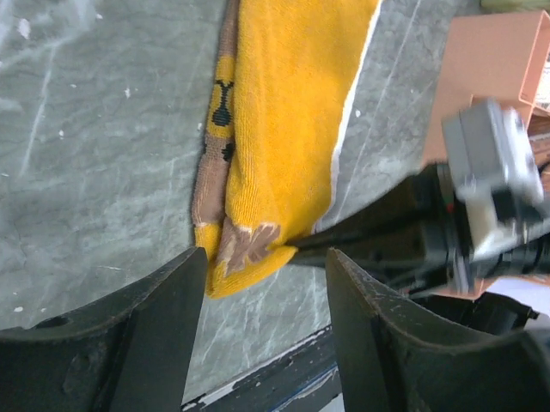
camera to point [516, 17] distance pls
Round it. Maybe 0.36 meters.
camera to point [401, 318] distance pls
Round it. Maybe 0.08 meters.
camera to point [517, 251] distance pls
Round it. Maybe 0.23 meters.
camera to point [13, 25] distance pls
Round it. Maybe 0.15 meters.
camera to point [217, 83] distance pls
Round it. Maybe 0.22 meters.
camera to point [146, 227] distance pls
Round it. Maybe 0.22 meters.
